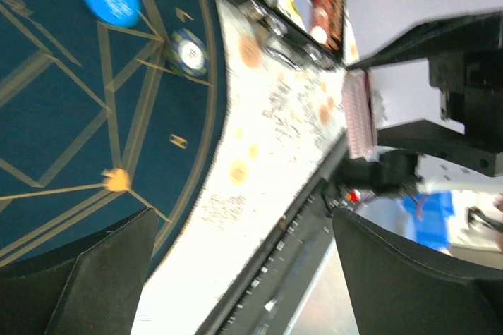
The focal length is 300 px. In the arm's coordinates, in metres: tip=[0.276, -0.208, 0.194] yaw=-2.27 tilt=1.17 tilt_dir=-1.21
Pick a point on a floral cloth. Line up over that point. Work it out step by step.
Floral cloth: pixel (285, 121)
Where the gripper would land: (95, 201)
Gap right in the image ≈ 0.291 m
Gap up in the image ≈ 0.120 m
Image right, in the arm's axes = (cos(yaw), sin(yaw)) = (cos(-2.27), sin(-2.27)) = (-0.644, -0.765)
Image up, in the arm's axes = (-sin(yaw), cos(yaw)) = (0.765, -0.644)
Move = gap right × image right + gap up × image up = 0.291 × (-0.644, -0.765) + 0.120 × (0.765, -0.644) = (-0.096, -0.300) m
Target = tip + move = (0.276, -0.208) + (-0.096, -0.300) = (0.180, -0.508) m
Length of the move = √((-0.096)² + (-0.300)²) = 0.315 m
Already lined up (within 0.02 m)? 0.315 ≥ 0.02, so no
